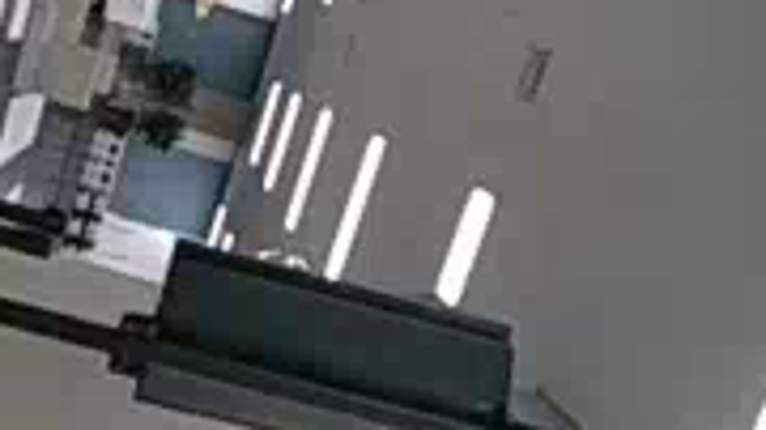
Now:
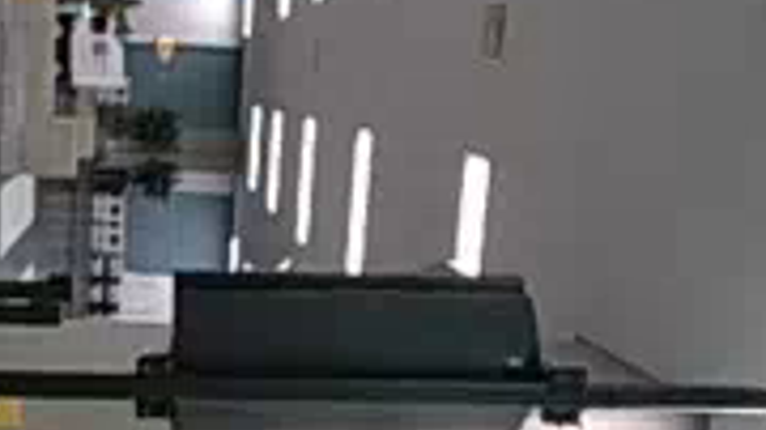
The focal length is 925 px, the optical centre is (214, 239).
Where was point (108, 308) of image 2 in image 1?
[83, 244]
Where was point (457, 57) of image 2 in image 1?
[489, 89]
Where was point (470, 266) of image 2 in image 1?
[450, 295]
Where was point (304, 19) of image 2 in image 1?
[347, 9]
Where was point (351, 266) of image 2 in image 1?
[332, 265]
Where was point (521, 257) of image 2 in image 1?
[502, 300]
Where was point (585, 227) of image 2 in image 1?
[572, 288]
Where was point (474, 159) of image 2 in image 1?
[480, 194]
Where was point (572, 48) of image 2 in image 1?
[605, 112]
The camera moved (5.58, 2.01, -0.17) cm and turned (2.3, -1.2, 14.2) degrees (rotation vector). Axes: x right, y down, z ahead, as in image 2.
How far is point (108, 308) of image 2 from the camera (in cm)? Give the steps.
Match in image 1: (83, 244)
Lens distortion: small
Corrected for the turn = (83, 244) rotated by (-2.3, 1.2, -14.2) degrees = (112, 310)
Shift in x = 112 − 108 = 4 px, too small to triangulate
Estimated depth ≈ 1129.6 cm
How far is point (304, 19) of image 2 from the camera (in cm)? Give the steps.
Match in image 1: (347, 9)
Lens distortion: small
Corrected for the turn = (347, 9) rotated by (-2.3, 1.2, -14.2) degrees = (310, 19)
Shift in x = 310 − 304 = 6 px, too small to triangulate
Estimated depth ≈ 911.0 cm
